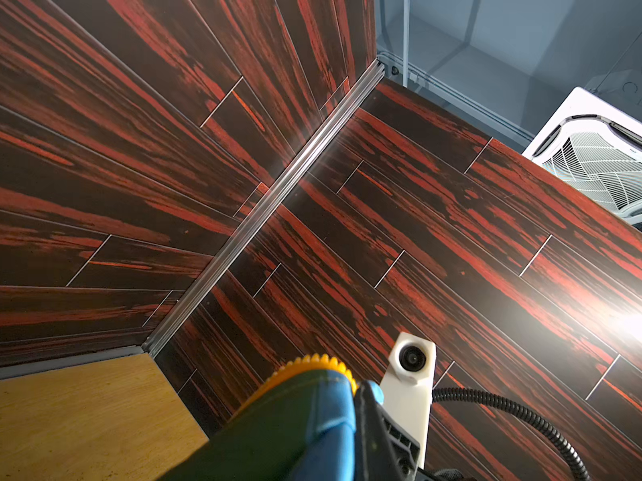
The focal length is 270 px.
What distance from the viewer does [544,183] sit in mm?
564

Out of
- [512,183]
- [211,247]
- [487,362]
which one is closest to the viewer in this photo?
[487,362]

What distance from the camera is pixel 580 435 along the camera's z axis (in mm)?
468

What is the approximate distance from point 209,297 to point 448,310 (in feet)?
1.995

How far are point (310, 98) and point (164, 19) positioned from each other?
0.331 meters

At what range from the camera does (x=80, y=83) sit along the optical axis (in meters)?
0.345

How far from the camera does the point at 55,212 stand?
410 mm

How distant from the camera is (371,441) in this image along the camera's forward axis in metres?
0.062

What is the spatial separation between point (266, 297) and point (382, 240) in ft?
1.062

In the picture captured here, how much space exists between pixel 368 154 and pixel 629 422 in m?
0.754

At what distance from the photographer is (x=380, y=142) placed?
2.309 ft

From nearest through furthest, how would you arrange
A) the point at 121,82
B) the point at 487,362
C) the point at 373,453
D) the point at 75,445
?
1. the point at 373,453
2. the point at 121,82
3. the point at 75,445
4. the point at 487,362

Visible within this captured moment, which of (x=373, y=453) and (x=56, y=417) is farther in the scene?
(x=56, y=417)

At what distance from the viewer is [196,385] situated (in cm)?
71.5

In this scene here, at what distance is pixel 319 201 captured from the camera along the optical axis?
722mm

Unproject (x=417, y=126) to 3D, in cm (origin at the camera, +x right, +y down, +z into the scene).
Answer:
(25.3, -27.5, 68.2)

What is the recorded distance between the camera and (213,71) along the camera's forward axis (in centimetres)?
44.1

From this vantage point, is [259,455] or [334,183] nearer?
[259,455]

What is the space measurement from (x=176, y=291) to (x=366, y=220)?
1.663 feet

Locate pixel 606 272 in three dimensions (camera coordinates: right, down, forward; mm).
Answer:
(594, 61, 502)

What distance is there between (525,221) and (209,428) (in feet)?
2.876

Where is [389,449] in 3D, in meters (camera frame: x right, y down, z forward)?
(0.016, 0.045, 0.061)
